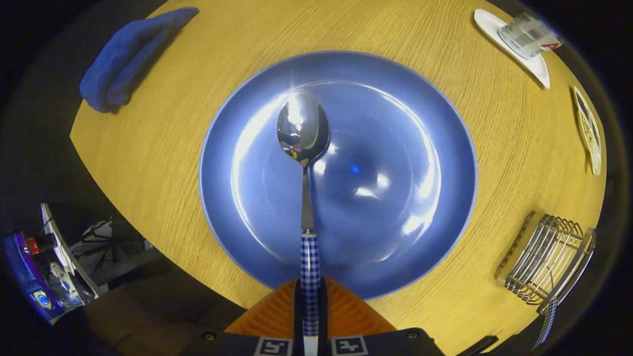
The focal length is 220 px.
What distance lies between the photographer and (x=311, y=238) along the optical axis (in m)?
0.132

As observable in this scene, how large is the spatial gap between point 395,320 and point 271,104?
10.25 inches

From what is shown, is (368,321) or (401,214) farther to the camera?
(401,214)

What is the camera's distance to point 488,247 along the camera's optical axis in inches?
6.01

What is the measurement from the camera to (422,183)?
15.3 centimetres

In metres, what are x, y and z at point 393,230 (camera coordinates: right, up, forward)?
(0.060, -0.046, 0.156)

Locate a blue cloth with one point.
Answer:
(126, 60)

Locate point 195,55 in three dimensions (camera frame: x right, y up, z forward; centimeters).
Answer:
(-13.4, 16.5, 17.8)

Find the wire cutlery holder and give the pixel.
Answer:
[547, 257]

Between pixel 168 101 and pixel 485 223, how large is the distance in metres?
0.355

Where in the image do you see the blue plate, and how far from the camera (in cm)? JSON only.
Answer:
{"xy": [399, 168], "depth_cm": 15.6}

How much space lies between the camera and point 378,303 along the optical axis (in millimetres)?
167

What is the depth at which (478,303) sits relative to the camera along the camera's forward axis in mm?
153

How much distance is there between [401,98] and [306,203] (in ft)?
0.384

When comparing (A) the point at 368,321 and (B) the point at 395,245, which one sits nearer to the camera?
(A) the point at 368,321

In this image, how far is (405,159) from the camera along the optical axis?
0.508 feet

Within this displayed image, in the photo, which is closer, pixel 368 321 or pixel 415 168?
pixel 368 321

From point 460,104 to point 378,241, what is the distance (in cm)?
15.8

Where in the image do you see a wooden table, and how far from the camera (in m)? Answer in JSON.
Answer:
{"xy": [202, 70], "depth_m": 0.177}

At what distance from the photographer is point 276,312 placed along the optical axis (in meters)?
0.084

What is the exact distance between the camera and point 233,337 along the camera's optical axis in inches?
2.16
